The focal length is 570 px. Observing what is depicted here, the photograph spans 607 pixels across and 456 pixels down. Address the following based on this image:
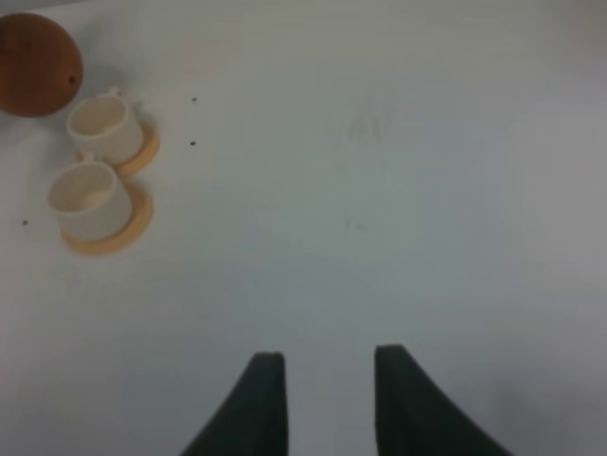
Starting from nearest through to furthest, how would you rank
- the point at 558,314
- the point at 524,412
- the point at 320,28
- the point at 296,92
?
the point at 524,412, the point at 558,314, the point at 296,92, the point at 320,28

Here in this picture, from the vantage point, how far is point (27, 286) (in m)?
0.471

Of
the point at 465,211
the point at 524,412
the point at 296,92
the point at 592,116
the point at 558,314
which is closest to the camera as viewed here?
the point at 524,412

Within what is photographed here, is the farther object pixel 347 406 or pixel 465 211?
pixel 465 211

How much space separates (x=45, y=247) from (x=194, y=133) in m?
0.173

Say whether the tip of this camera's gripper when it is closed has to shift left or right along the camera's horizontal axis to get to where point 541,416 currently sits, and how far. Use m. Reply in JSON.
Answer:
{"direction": "right", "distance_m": 0.043}

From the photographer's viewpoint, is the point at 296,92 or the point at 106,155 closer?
the point at 106,155

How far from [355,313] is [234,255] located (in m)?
0.112

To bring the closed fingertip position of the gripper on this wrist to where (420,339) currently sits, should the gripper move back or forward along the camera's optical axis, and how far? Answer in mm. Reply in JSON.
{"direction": "forward", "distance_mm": 280}

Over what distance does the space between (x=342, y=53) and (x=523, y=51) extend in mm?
181

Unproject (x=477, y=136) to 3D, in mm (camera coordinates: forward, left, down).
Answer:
(513, -157, -85)

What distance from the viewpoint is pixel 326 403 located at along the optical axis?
0.380 m

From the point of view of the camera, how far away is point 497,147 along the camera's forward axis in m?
0.502

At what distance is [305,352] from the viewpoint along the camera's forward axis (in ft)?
1.324

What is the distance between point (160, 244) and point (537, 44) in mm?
420

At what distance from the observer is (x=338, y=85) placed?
0.580 m

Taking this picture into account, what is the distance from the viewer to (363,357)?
1.300ft

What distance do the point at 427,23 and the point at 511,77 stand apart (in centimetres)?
12.4

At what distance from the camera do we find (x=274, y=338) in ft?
1.356

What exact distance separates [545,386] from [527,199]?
0.380 m

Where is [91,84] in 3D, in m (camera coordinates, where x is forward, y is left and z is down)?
(0.633, 0.230, -0.162)

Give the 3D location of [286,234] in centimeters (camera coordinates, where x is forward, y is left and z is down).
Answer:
(47.1, 1.2, 0.2)

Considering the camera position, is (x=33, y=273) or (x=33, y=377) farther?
(x=33, y=273)

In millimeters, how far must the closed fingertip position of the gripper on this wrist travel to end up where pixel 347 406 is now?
272

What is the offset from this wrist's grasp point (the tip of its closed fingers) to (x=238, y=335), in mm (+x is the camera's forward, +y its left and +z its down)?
(299, 51, 45)

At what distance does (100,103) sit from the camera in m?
0.529

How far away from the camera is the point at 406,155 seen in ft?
1.670
